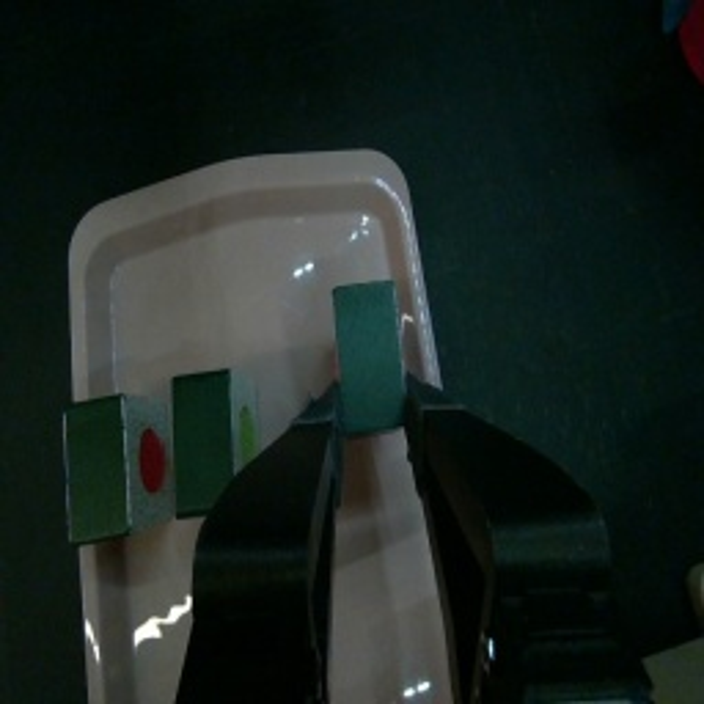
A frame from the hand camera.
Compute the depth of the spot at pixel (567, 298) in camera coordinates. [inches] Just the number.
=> 7.5
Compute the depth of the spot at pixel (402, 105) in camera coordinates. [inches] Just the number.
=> 8.1
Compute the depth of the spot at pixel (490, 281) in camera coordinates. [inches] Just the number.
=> 7.5
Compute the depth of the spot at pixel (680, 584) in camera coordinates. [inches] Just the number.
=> 6.8
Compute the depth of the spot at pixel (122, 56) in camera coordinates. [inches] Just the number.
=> 8.2
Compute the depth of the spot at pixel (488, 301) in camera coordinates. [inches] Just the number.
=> 7.5
